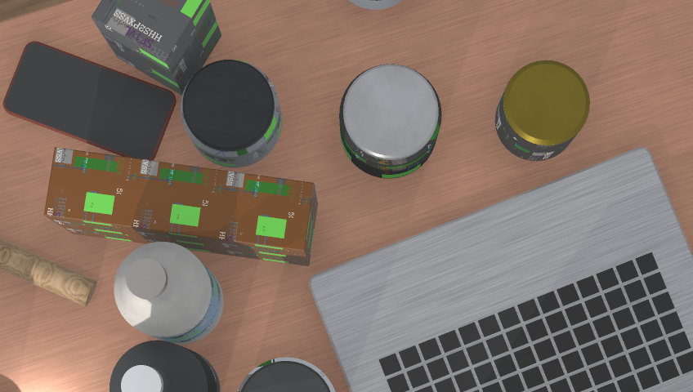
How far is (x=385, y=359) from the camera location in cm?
172.9

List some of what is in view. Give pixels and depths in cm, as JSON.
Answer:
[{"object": "jar", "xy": [231, 113], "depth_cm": 166.6}]

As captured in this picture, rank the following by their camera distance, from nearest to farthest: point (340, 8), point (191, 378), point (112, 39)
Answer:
point (191, 378)
point (112, 39)
point (340, 8)

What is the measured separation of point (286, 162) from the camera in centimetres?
176.3

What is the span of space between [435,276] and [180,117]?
27.4 cm

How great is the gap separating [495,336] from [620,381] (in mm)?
118

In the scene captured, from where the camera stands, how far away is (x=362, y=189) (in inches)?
69.29

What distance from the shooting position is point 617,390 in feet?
5.664

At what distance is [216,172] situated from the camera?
1.598m

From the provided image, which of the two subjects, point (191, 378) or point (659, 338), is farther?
point (659, 338)

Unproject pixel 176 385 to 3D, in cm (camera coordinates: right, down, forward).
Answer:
(-13.3, 14.7, 151.3)

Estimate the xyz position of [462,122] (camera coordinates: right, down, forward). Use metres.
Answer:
(0.105, -0.067, 1.767)

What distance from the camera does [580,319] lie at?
5.685 feet

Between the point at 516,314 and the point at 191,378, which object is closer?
the point at 191,378

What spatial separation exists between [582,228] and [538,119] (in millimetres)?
137

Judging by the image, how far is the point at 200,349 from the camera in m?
1.744

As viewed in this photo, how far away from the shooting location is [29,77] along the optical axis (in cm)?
176.5

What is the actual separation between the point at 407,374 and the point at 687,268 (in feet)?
0.881
